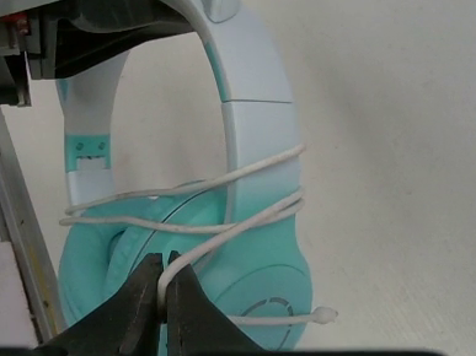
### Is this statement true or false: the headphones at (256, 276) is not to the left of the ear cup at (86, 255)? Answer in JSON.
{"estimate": "true"}

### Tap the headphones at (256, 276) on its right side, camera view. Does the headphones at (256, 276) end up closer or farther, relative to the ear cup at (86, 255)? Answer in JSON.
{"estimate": "closer"}

